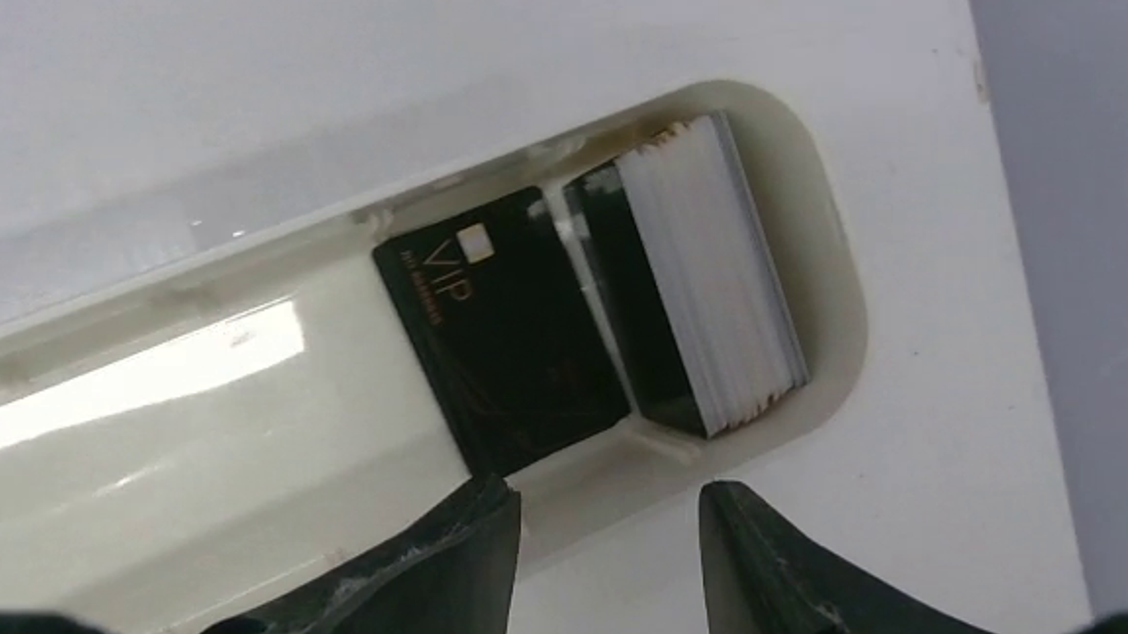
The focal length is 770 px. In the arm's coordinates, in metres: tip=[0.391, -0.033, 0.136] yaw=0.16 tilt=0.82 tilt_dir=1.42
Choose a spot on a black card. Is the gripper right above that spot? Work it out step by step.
Black card: pixel (482, 288)
Where the gripper would land: (502, 411)
Error right in the image ≈ -0.006 m
Error up in the image ≈ 0.042 m
Image right, in the arm's axes = (cos(yaw), sin(yaw)) = (cos(0.16), sin(0.16)) = (0.987, 0.159)
Image up, in the arm's axes = (-sin(yaw), cos(yaw)) = (-0.159, 0.987)
Move = error right × image right + error up × image up = -0.006 × (0.987, 0.159) + 0.042 × (-0.159, 0.987) = (-0.013, 0.041) m
Target = tip + move = (0.391, -0.033) + (-0.013, 0.041) = (0.378, 0.008) m
Length of the move = √((-0.013)² + 0.041²) = 0.043 m
Lined up (within 0.02 m)? 0.043 ≥ 0.02, so no
